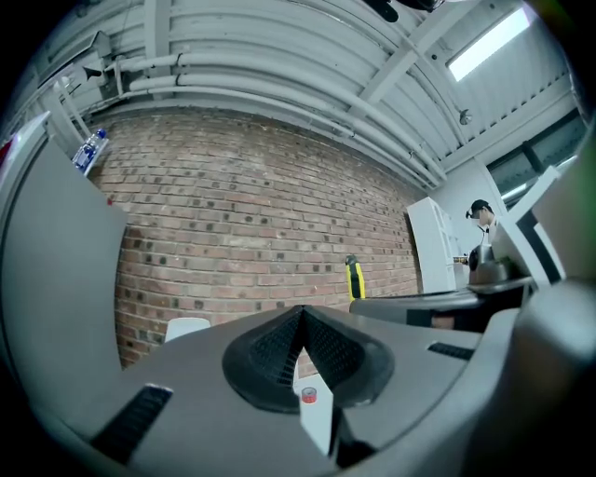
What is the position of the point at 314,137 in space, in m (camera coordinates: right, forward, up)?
(0.130, 1.116, 0.884)

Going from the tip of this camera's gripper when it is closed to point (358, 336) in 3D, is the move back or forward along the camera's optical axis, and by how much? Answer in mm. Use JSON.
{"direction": "back", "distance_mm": 53}

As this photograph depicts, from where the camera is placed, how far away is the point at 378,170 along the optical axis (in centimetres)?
137.7

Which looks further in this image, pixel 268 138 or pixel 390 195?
pixel 390 195

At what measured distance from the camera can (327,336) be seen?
74 mm

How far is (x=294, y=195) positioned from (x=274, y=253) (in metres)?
0.381

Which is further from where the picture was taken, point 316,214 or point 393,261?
point 393,261

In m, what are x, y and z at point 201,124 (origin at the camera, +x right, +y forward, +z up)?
(-0.707, 0.729, 0.799)

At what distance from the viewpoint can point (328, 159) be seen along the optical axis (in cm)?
107.3

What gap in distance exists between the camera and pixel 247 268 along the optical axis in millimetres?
615

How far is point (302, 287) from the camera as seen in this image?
0.686 metres

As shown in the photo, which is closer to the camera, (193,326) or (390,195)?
(193,326)

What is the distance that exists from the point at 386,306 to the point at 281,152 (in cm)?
105.7

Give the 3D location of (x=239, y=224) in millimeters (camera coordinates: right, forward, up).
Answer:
(-297, 660, 55)

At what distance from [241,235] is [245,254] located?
0.097m

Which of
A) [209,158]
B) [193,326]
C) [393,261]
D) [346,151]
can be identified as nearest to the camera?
[193,326]

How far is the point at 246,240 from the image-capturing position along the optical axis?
650 mm

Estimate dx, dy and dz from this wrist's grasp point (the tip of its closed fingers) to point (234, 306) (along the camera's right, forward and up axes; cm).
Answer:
(-29.5, 43.4, -25.8)

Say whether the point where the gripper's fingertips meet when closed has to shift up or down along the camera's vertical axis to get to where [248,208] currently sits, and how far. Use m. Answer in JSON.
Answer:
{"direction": "up", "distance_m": 0.194}

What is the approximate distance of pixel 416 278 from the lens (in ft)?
3.587

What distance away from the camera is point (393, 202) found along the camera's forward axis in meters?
1.280

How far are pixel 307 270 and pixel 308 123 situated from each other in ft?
4.342

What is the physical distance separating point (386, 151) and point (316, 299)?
172.2 cm

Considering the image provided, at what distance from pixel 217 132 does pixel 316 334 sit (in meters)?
1.178

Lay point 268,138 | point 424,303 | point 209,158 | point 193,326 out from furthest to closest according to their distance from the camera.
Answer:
point 268,138 > point 209,158 > point 193,326 > point 424,303

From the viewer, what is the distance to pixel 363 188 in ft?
3.724

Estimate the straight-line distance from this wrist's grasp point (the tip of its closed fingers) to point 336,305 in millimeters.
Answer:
730
